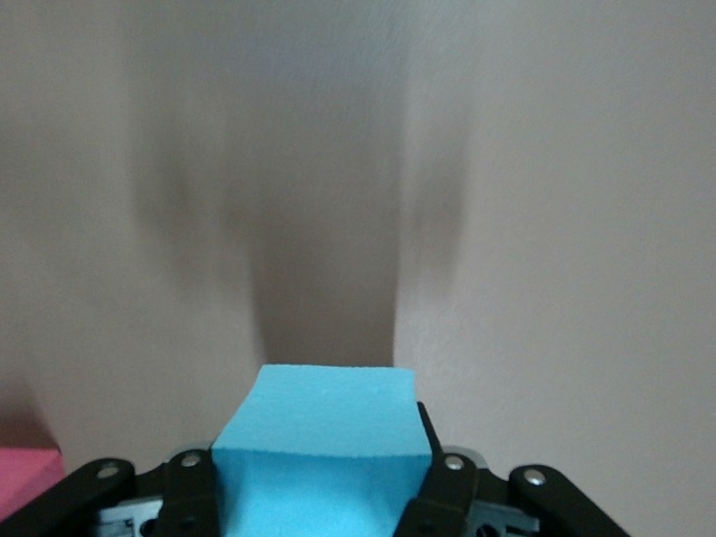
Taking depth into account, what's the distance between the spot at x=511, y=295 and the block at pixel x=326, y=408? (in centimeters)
11.0
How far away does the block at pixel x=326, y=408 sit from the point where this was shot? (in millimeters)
135
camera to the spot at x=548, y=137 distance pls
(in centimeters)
18.5
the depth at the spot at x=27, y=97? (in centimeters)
18.1
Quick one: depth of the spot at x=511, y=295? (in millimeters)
202
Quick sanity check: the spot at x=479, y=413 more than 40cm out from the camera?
No.
